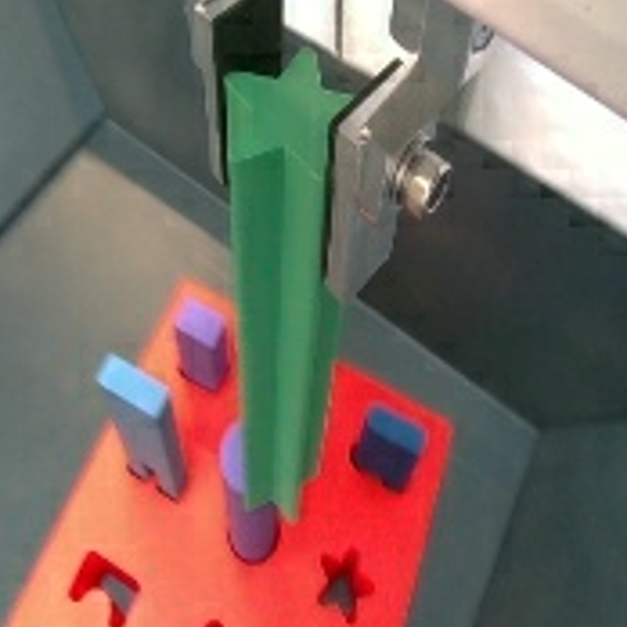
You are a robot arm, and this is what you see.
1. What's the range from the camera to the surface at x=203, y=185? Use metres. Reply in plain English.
Maybe 0.564 m.
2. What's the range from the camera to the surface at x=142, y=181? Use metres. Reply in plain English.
Maybe 0.563 m.
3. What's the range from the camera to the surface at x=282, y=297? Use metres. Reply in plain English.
Maybe 0.162 m.
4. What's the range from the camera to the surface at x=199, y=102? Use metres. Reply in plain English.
Maybe 0.509 m.
